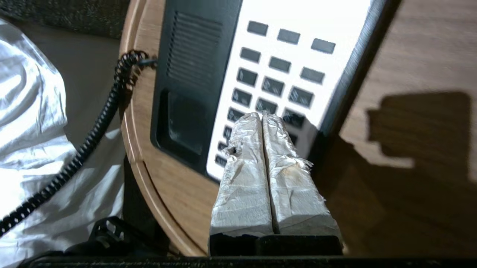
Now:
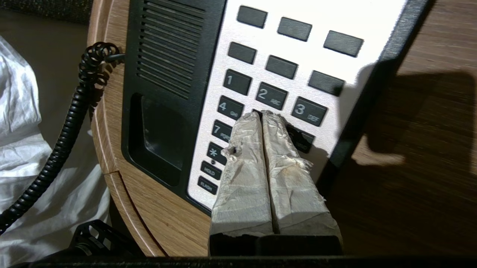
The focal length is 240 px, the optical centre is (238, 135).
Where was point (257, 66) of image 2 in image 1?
[262, 64]
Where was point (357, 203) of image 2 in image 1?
[344, 174]
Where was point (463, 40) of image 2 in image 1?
[415, 43]
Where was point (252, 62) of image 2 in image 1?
[257, 62]
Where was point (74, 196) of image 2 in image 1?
[91, 196]
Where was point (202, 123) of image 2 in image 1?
[219, 111]
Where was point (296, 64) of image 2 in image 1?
[290, 62]
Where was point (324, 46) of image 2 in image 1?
[311, 47]
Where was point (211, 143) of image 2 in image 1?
[226, 127]
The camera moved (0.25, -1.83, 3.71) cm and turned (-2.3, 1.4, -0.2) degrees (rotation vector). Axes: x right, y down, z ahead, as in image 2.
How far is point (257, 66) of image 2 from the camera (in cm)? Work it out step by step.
Match in image 1: (262, 64)
Lens distortion: small
Corrected for the turn = (262, 64) rotated by (2.3, -1.4, 0.2) degrees = (257, 54)
Parallax in y = 54 - 66 = -12 px
Pixels from centre = 54 - 135 = -81 px
Depth = (focal length * move down - pixels from centre * move ahead) / parallax = (240 * (-1.83) - (-81) * 3.71) / (-12) = (-439.2 - (-300.51)) / (-12) = -138.69 / (-12) = 11.6 cm
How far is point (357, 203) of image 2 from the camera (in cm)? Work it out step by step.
Match in image 1: (344, 174)
Lens distortion: small
Corrected for the turn = (344, 174) rotated by (2.3, -1.4, 0.2) degrees = (336, 164)
Parallax in y = 164 - 203 = -39 px
Pixels from centre = 164 - 135 = 29 px
Depth = (focal length * move down - pixels from centre * move ahead) / parallax = (240 * (-1.83) - 29 * 3.71) / (-39) = (-439.2 - 107.59) / (-39) = -546.79 / (-39) = 14.0 cm
